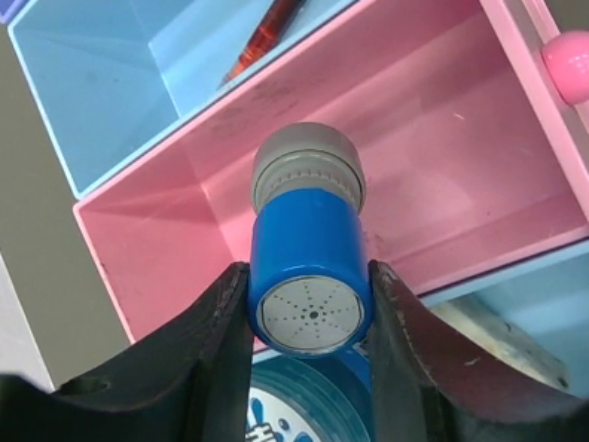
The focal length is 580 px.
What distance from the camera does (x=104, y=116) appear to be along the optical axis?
0.236 metres

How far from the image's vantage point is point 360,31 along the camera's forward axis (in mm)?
158

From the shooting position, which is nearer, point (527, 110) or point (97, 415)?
point (97, 415)

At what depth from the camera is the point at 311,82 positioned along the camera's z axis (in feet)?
0.614

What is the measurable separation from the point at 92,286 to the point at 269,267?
0.250 metres

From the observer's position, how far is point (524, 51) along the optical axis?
12.1 centimetres

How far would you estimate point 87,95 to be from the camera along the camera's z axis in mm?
232

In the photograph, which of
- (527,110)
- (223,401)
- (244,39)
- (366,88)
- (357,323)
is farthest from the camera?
(244,39)

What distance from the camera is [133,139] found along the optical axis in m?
0.244

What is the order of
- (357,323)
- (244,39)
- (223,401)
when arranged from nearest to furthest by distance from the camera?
(223,401) → (357,323) → (244,39)

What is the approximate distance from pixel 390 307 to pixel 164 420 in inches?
2.29

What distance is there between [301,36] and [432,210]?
3.68 inches

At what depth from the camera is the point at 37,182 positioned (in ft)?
1.157

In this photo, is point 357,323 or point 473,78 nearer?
point 357,323

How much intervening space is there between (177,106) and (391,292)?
0.181 m

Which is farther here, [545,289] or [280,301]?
[545,289]

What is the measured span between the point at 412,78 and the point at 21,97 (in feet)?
0.811

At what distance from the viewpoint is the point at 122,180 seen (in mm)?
204

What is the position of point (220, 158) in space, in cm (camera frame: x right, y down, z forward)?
(-2.9, -2.5, 23.1)

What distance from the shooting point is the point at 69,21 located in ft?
0.755

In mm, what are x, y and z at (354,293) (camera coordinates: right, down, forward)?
(12, 15, 120)

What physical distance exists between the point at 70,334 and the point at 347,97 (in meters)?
0.243

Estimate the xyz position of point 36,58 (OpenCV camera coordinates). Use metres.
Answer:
(-0.098, -0.062, 0.221)
